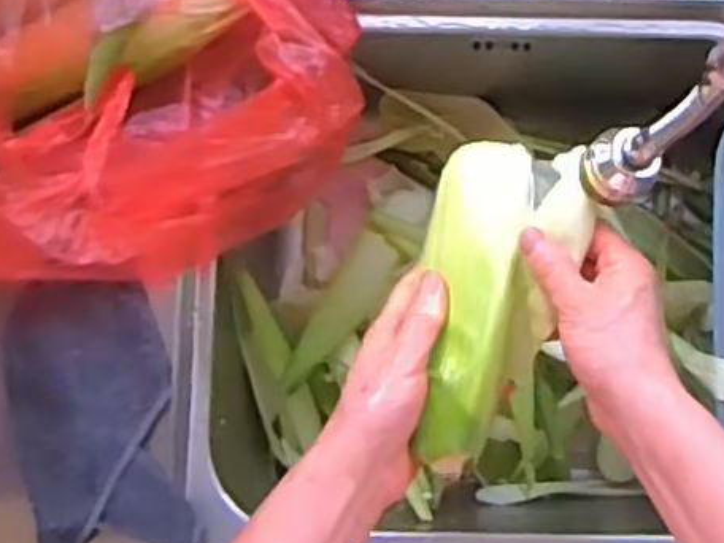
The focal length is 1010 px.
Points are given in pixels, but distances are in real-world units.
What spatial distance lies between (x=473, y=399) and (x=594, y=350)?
0.08 meters

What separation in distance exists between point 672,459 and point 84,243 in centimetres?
38.8

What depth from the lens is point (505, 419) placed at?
799 millimetres

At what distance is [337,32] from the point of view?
2.403ft

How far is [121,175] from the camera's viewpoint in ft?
2.33

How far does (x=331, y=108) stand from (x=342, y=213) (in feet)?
0.92

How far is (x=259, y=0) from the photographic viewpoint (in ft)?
2.31

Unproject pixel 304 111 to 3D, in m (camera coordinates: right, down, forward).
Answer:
(-0.035, -0.106, 0.684)

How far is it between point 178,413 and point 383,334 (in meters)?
0.22

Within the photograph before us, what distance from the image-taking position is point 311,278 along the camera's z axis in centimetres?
93.6

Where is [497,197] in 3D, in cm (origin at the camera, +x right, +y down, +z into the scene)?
(8.5, -4.5, 61.1)

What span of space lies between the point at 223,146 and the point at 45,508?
27.3 centimetres

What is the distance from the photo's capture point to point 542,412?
31.71 inches

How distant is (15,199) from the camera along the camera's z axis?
2.151 ft

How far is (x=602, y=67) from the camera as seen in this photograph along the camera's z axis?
2.950 ft

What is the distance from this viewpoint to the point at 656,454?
0.51 m

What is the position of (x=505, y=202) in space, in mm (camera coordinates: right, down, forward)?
(89, -42, 609)
